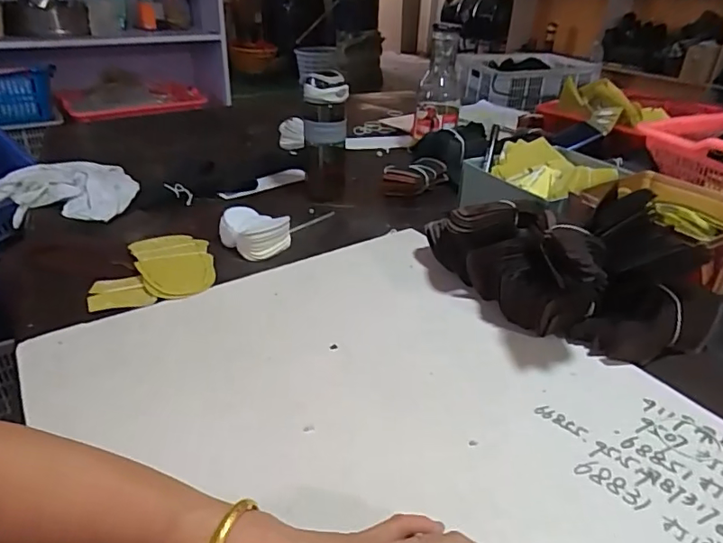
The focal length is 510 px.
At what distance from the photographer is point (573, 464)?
46.4cm

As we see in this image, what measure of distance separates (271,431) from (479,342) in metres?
0.264

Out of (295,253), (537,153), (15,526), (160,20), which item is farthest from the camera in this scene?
(160,20)

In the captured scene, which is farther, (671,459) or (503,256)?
(503,256)

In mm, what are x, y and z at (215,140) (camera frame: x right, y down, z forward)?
(-394, -353, 1383)

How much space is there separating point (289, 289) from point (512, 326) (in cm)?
29.6

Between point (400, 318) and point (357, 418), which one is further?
point (400, 318)

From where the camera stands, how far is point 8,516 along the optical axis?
280mm

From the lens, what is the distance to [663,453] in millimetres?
479

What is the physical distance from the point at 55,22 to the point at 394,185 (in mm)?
1653

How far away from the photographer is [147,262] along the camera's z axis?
736mm

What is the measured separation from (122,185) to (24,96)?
1.237 meters

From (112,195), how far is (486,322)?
71.6 cm

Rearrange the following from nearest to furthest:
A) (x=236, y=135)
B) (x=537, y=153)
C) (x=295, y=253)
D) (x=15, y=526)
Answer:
(x=15, y=526)
(x=295, y=253)
(x=537, y=153)
(x=236, y=135)

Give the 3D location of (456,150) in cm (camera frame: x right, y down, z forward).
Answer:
(21.5, -27.4, 116.0)

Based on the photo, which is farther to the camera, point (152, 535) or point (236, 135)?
point (236, 135)

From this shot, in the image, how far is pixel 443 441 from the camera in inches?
19.07

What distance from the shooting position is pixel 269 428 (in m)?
0.510

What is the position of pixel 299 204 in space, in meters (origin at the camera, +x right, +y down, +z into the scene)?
(-0.117, -0.127, 0.970)

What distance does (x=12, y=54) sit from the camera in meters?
1.879

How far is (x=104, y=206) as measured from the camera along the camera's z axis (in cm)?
92.1

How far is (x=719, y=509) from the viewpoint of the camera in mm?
431

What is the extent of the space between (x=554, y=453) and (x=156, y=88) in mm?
2365
